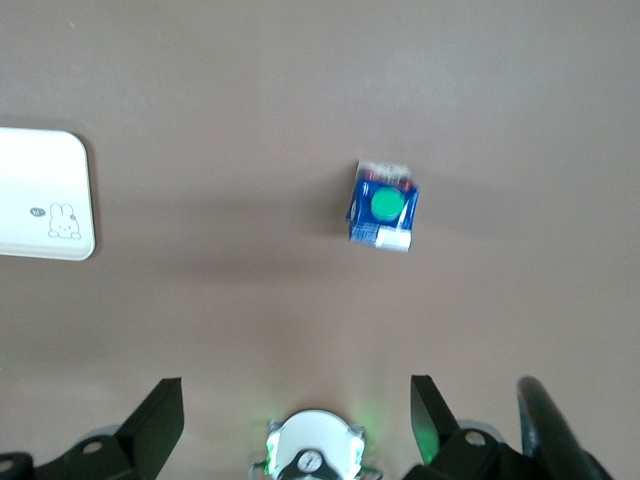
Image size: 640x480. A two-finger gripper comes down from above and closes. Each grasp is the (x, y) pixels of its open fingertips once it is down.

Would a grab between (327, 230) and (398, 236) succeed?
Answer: No

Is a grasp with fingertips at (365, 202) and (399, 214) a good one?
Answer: No

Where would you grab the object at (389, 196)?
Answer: [[344, 202], [419, 215]]

